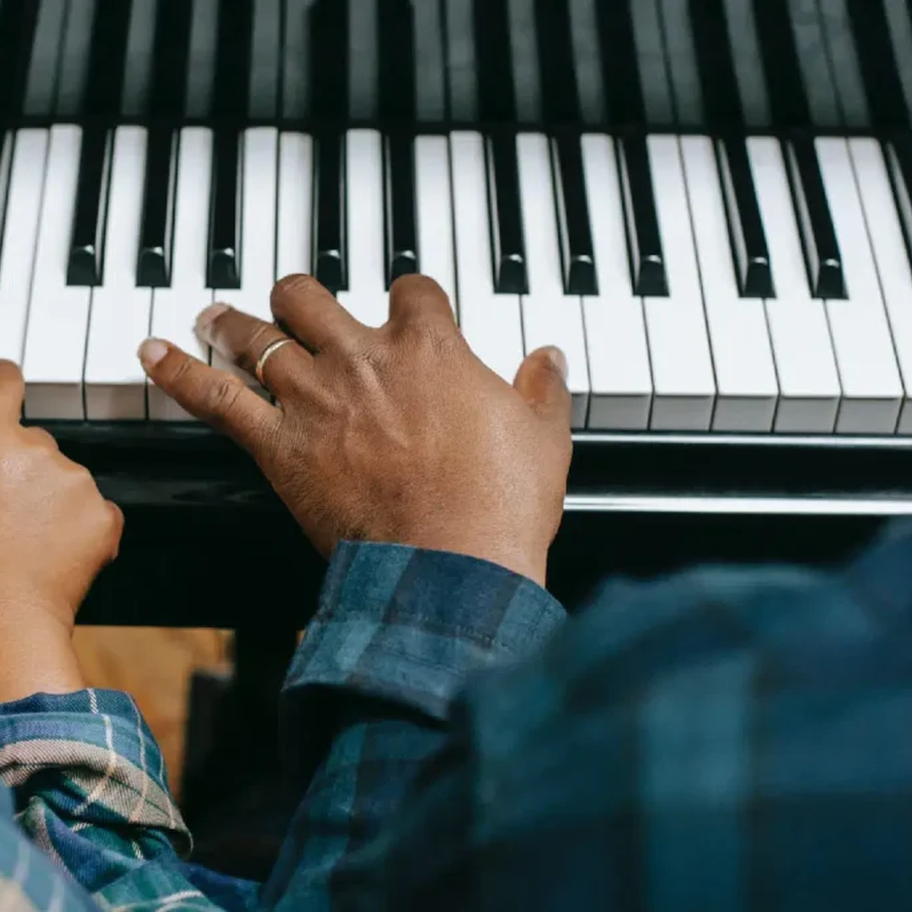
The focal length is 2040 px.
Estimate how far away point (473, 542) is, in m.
0.681
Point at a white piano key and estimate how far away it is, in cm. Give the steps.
Location: (727, 303)
Opposite edges: (695, 136), (755, 430)
Size in the image = √((755 - 695)² + (430 - 136)²) = 300 px
Actual size ≈ 10.8 cm
Depth = focal length × actual size / size in the image = 2040 × 10.8 / 300 = 73.4 cm
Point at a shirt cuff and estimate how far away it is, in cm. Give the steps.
Location: (415, 626)
Opposite edges: (298, 650), (557, 602)
Size in the image = √((557 - 298)² + (650 - 602)²) = 263 px
Actual size ≈ 8.5 cm
Depth = focal length × actual size / size in the image = 2040 × 8.5 / 263 = 65.9 cm
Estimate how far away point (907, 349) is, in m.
0.730
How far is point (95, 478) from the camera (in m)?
0.734
